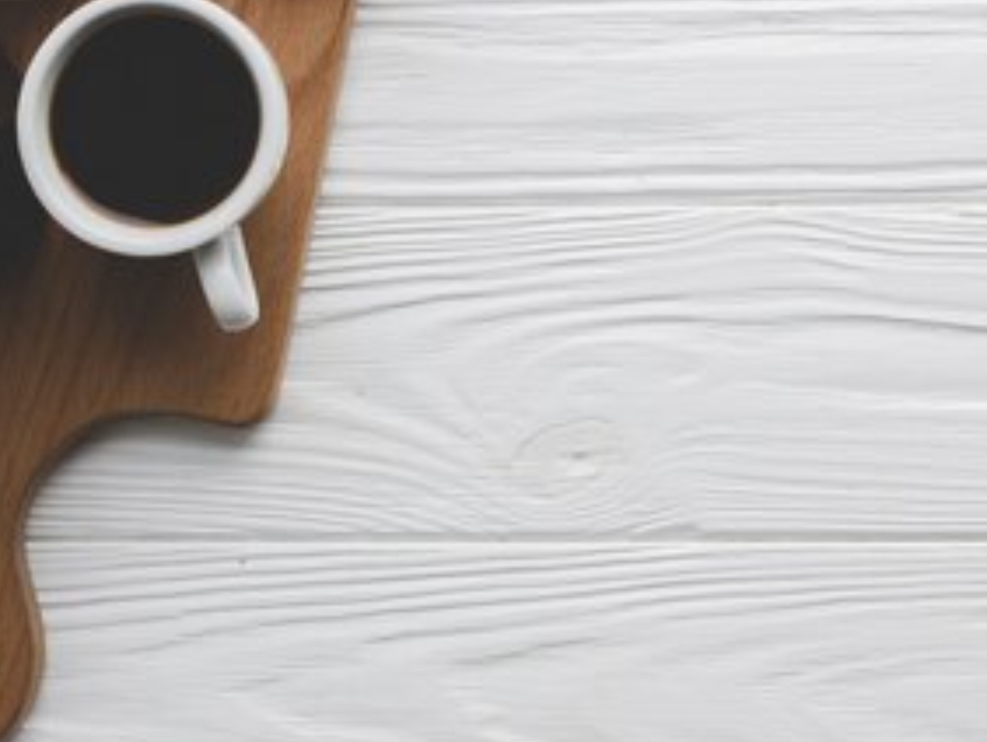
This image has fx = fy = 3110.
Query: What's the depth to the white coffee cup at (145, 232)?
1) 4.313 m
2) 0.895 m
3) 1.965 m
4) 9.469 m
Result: 2
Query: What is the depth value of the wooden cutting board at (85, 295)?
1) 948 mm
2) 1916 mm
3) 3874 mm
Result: 1
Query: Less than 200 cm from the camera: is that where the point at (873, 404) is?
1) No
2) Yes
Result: 2
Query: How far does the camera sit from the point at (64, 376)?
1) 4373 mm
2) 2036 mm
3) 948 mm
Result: 3
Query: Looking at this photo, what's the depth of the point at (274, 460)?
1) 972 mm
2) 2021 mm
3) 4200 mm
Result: 1
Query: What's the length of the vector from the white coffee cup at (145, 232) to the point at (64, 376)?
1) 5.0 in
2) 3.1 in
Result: 2
